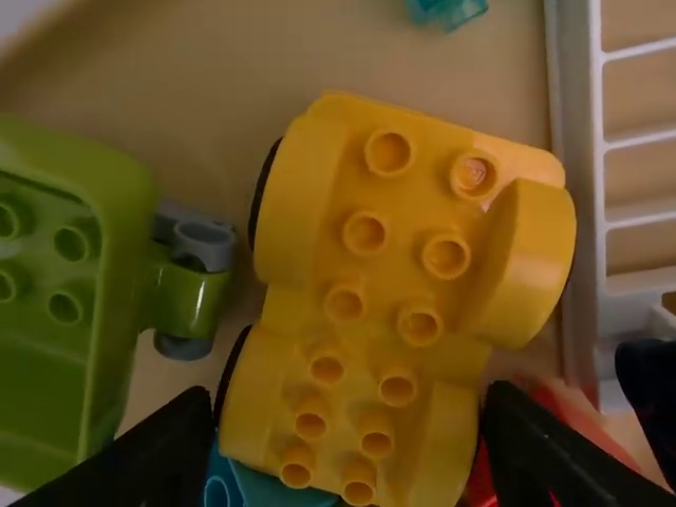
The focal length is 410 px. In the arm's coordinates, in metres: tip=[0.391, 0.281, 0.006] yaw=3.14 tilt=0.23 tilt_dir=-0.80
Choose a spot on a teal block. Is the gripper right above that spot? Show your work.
Teal block: pixel (264, 487)
Where the gripper would land: (349, 407)
Error right in the picture ~ -0.018 m
Error up in the picture ~ -0.016 m
Picture right, in the arm's axes = (cos(yaw), sin(yaw)) = (cos(3.14), sin(3.14)) = (-1.000, 0.002)
Picture up, in the arm's axes = (-sin(yaw), cos(yaw)) = (-0.002, -1.000)
Move = error right * picture right + error up * picture up = -0.018 * (-1.000, 0.002) + (-0.016) * (-0.002, -1.000) = (0.018, 0.016) m
Target = tip + move = (0.391, 0.281) + (0.018, 0.016) = (0.409, 0.297) m
Length of the move = sqrt(0.018**2 + 0.016**2) = 0.024 m
Lined up (within 0.02 m)? 0.024 >= 0.02, so no
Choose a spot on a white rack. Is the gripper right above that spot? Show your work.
White rack: pixel (578, 189)
Where the gripper would land: (349, 407)
Error right in the picture ~ 0.049 m
Error up in the picture ~ 0.048 m
Picture right, in the arm's axes = (cos(yaw), sin(yaw)) = (cos(3.14), sin(3.14)) = (-1.000, 0.002)
Picture up, in the arm's axes = (-sin(yaw), cos(yaw)) = (-0.002, -1.000)
Move = error right * picture right + error up * picture up = 0.049 * (-1.000, 0.002) + 0.048 * (-0.002, -1.000) = (-0.049, -0.048) m
Target = tip + move = (0.391, 0.281) + (-0.049, -0.048) = (0.342, 0.233) m
Length of the move = sqrt((-0.049)**2 + (-0.048)**2) = 0.069 m
Lined up (within 0.02 m)? 0.069 >= 0.02, so no
